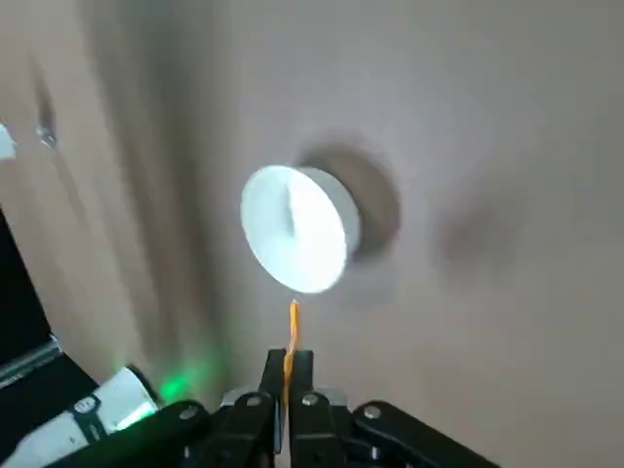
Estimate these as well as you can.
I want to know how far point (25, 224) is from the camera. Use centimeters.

approximately 103.7cm

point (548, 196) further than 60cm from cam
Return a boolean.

false

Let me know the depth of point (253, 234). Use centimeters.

approximately 37.3cm

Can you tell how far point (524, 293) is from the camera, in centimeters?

approximately 27.3cm

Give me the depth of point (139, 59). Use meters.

approximately 0.457m

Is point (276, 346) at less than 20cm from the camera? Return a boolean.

false

